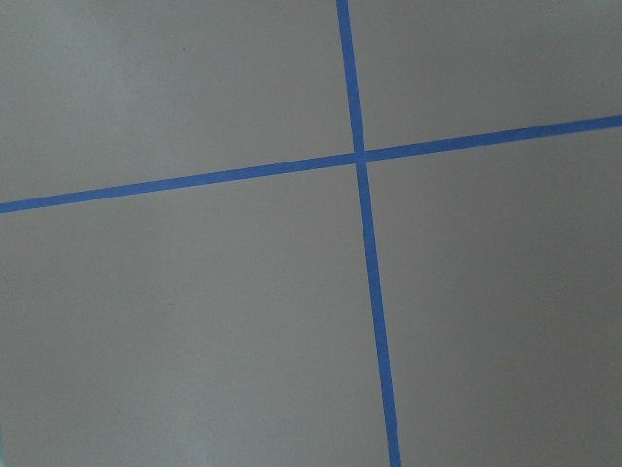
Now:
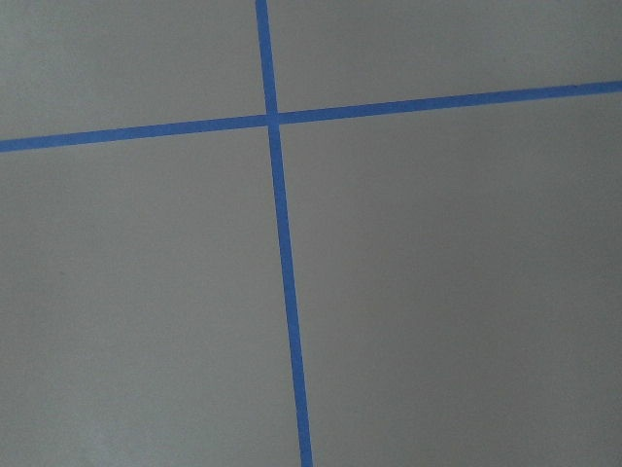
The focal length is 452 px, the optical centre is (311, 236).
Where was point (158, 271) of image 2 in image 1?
[255, 302]
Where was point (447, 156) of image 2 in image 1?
[540, 186]
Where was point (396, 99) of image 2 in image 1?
[483, 132]
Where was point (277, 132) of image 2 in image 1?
[364, 169]
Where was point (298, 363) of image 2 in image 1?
[389, 393]
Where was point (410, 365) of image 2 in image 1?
[504, 400]
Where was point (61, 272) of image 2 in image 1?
[170, 303]
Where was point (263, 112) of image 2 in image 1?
[351, 151]
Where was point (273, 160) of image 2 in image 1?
[361, 196]
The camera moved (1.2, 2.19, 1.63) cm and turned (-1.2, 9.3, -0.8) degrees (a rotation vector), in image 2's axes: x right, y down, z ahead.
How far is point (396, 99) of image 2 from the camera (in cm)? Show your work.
In image 1: (483, 132)
Lens distortion: small
Corrected for the turn = (483, 132) rotated by (1.2, -9.3, 0.8) degrees = (405, 129)
Shift in y = 129 - 99 = 30 px
Pixels from centre = 129 - 236 = -107 px
Depth = (focal length × move down - pixels from centre × move ahead) / shift = (452 × 2.19 - (-107) × 1.63) / 30 = (989.88 - (-174.41)) / 30 = 1164.29 / 30 = 38.8 cm
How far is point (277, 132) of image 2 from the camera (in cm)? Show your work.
In image 1: (364, 169)
Lens distortion: small
Corrected for the turn = (364, 169) rotated by (1.2, -9.3, 0.8) degrees = (291, 160)
Shift in y = 160 - 132 = 28 px
Pixels from centre = 160 - 236 = -76 px
Depth = (focal length × move down - pixels from centre × move ahead) / shift = (452 × 2.19 - (-76) × 1.63) / 28 = (989.88 - (-123.88)) / 28 = 1113.76 / 28 = 39.8 cm
